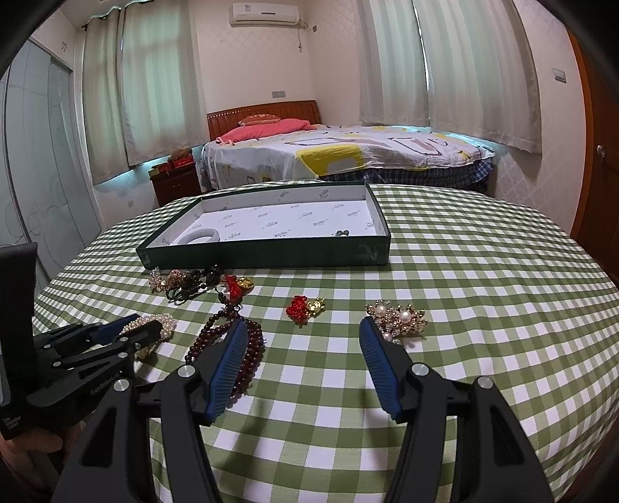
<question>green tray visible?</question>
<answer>yes</answer>
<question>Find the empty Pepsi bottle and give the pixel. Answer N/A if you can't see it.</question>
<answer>N/A</answer>
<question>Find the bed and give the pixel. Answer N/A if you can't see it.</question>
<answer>(348, 154)</answer>
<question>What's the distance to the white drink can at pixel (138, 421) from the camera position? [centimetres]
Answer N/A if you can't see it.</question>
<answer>N/A</answer>
